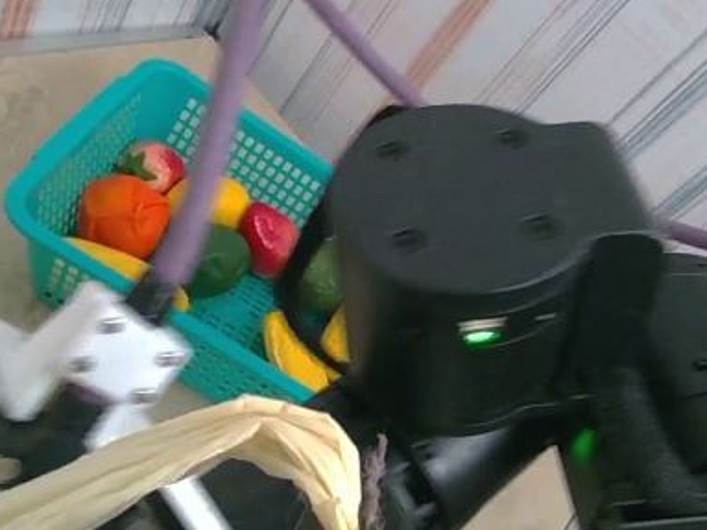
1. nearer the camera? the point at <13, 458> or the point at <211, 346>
The point at <13, 458>, it seems.
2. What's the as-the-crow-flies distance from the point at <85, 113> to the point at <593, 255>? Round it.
Approximately 20 in.
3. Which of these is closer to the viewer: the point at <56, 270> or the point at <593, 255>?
Should be the point at <593, 255>.
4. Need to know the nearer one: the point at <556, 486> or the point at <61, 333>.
The point at <61, 333>, I think.
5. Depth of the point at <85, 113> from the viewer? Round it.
Approximately 22 in.
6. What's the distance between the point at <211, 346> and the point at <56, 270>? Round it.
Just about 5 in.
